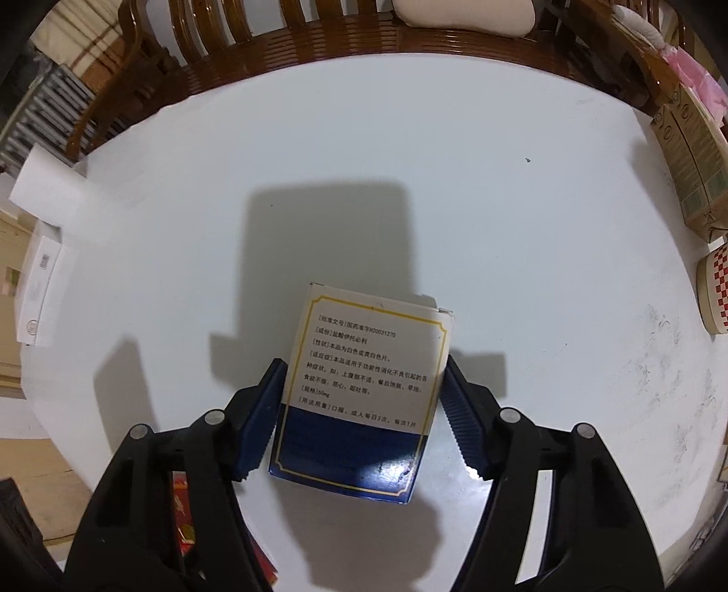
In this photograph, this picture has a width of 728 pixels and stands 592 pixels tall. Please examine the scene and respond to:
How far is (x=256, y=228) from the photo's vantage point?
0.15 metres

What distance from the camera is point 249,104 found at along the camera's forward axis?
18.7cm

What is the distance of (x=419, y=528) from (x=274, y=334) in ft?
0.42

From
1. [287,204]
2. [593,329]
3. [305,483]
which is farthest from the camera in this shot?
[287,204]

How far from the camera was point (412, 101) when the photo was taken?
16.1 cm

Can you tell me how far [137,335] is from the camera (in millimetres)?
152

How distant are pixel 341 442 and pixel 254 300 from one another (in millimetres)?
89

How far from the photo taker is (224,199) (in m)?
0.16

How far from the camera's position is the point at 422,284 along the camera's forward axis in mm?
132

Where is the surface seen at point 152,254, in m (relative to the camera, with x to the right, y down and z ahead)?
(-0.160, -0.028, 0.165)

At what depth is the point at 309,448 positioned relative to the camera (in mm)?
90

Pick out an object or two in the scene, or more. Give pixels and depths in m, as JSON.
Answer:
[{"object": "glossy card box", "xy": [359, 396], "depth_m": 0.096}, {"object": "smooth white worktop", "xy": [500, 227], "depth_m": 0.133}]

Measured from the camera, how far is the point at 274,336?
13.7cm

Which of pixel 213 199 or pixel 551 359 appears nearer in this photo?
pixel 551 359

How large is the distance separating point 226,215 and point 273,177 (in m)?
0.04

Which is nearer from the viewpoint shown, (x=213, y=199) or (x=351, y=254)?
(x=351, y=254)

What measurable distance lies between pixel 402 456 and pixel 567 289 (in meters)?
0.12

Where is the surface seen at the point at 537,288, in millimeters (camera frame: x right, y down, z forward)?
(88, -2, 123)
